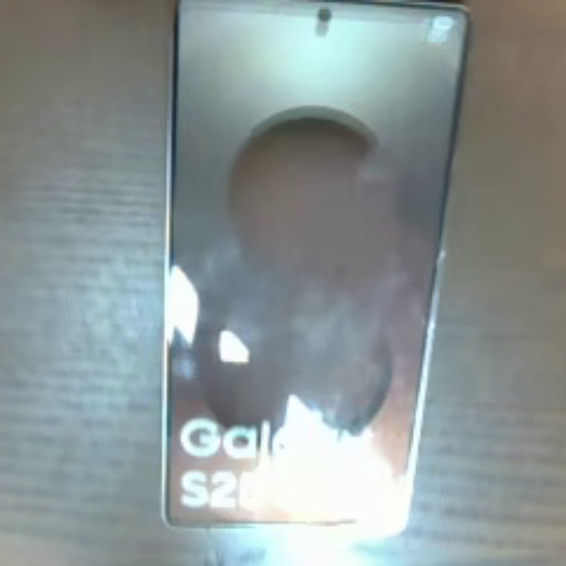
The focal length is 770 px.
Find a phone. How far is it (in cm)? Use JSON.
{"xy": [318, 76], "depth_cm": 20.4}
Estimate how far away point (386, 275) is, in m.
0.226
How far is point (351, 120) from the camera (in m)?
0.209
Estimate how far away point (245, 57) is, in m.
0.201
